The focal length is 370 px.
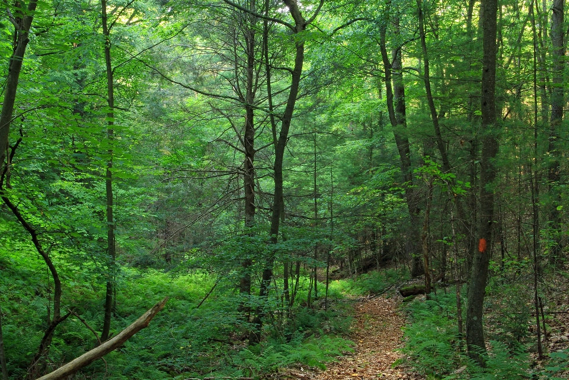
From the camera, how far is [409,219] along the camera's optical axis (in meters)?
13.5

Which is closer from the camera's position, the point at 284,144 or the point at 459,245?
the point at 284,144

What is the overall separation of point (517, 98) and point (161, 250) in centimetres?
944

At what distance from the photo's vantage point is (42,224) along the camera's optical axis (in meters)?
6.25

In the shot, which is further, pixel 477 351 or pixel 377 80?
pixel 377 80

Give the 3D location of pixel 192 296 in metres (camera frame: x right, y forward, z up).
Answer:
(-3.10, 12.55, -3.58)

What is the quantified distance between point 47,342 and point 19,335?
67.9 inches

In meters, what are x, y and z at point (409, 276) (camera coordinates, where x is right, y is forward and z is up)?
(5.11, 15.19, -3.54)

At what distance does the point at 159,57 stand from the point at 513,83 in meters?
9.13

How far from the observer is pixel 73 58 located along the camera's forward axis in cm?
647

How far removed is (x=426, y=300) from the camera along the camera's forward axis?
11.0 metres

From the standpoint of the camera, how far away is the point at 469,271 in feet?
29.1

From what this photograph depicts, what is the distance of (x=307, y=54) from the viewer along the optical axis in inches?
527

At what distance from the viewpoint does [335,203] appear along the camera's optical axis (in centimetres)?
1684

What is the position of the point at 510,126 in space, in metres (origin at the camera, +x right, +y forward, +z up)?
(3.33, 5.48, 0.94)

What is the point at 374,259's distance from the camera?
19.9 metres

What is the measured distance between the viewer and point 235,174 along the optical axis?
11.6 m

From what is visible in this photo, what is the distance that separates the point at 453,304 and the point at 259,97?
8293 mm

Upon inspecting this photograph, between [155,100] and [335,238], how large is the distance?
8525 millimetres

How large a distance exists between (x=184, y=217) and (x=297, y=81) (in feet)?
17.6

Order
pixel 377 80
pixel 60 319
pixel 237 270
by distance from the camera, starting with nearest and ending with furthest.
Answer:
1. pixel 60 319
2. pixel 237 270
3. pixel 377 80

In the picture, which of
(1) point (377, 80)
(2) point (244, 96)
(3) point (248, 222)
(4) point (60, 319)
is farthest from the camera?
(1) point (377, 80)

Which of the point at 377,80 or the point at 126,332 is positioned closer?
the point at 126,332
